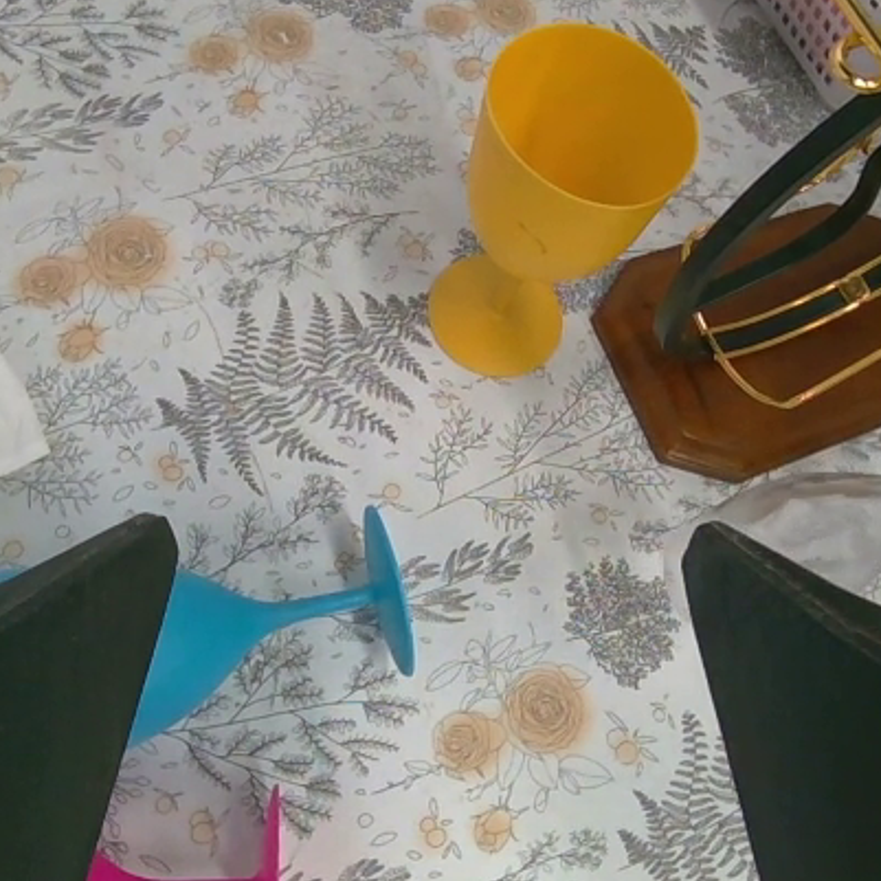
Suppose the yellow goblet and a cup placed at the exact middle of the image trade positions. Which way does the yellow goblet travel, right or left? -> Left.
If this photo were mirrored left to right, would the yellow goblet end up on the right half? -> No.
